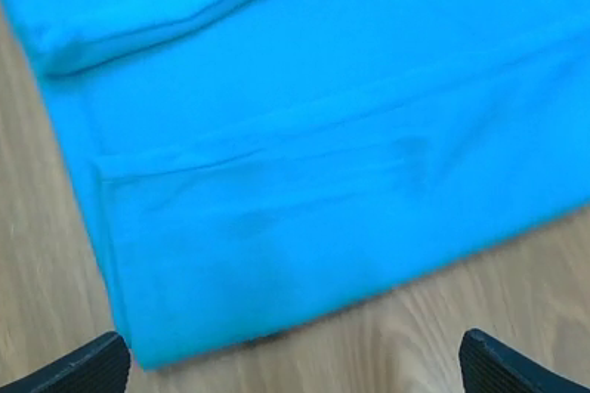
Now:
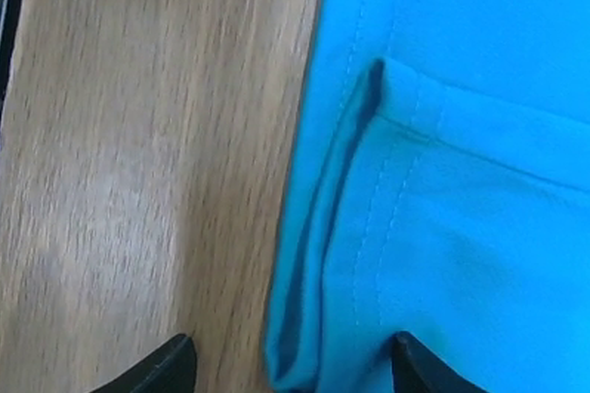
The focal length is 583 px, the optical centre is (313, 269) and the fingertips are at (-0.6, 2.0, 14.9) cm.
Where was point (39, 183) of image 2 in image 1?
out of view
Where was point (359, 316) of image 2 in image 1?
[146, 287]
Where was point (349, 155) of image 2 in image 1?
[101, 206]
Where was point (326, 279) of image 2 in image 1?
[119, 274]
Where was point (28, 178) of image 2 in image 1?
out of view
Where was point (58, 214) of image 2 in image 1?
out of view
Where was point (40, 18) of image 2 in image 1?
out of view
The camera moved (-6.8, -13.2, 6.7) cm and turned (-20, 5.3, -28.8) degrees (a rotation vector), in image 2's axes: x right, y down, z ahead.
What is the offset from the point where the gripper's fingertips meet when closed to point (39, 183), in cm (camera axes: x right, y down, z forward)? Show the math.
Same point in image 1: out of view, so can't triangulate
Depth by eye ≈ 14.2 cm
Right of the camera = (x − centre x) × depth ÷ focal length = (39 − 313) × 14.2 ÷ 583 = -6.7 cm
Down from the camera = (y − centre y) × depth ÷ focal length = (183 − 269) × 14.2 ÷ 583 = -2.1 cm
Offset = (right, down, depth) − fingertips = (-6.7, -2.1, 14.2) − (-0.6, 2.0, 14.9) = (-6.1, -4.1, -0.7) cm
Between the fingers? no
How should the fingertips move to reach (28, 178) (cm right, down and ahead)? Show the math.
Same point in image 1: out of view, so can't triangulate
Depth by eye ≈ 14.2 cm
Right of the camera = (x − centre x) × depth ÷ focal length = (28 − 313) × 14.2 ÷ 583 = -6.9 cm
Down from the camera = (y − centre y) × depth ÷ focal length = (178 − 269) × 14.2 ÷ 583 = -2.2 cm
Offset = (right, down, depth) − fingertips = (-6.9, -2.2, 14.2) − (-0.6, 2.0, 14.9) = (-6.3, -4.2, -0.7) cm
Between the fingers? no
